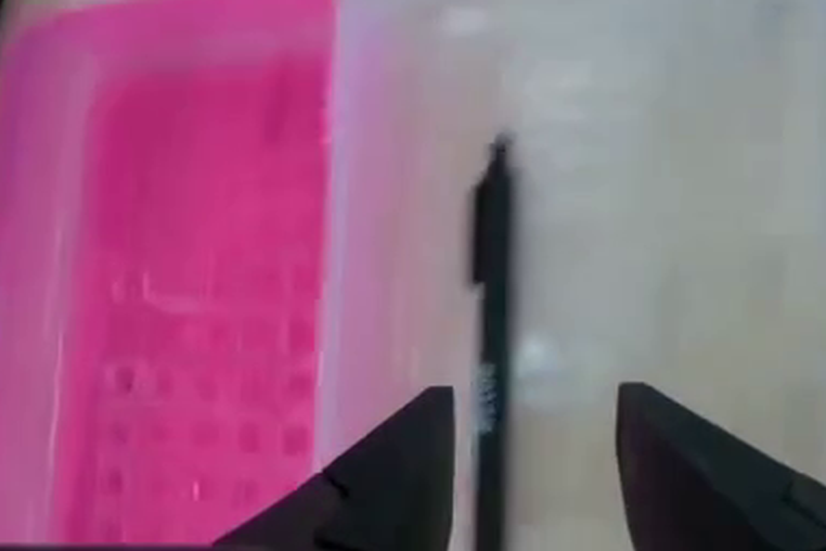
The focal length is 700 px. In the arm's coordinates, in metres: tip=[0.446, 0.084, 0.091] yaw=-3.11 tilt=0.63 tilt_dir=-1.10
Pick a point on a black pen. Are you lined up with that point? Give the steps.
Black pen: at (488, 337)
Spot straight below the gripper: (608, 433)
Gap right in the image ≈ -0.031 m
Gap up in the image ≈ 0.026 m
Image right, in the arm's axes = (cos(yaw), sin(yaw)) = (cos(-3.11), sin(-3.11)) = (-1.000, -0.032)
Image up, in the arm's axes = (-sin(yaw), cos(yaw)) = (0.032, -1.000)
Move = gap right * image right + gap up * image up = -0.031 * (-1.000, -0.032) + 0.026 * (0.032, -1.000) = (0.032, -0.025) m
New position = tip + move = (0.446, 0.084) + (0.032, -0.025) = (0.478, 0.059) m
Distance to move = sqrt(0.032^2 + (-0.025)^2) = 0.041 m
Lined up (within 0.02 m)? 0.041 >= 0.02, so no
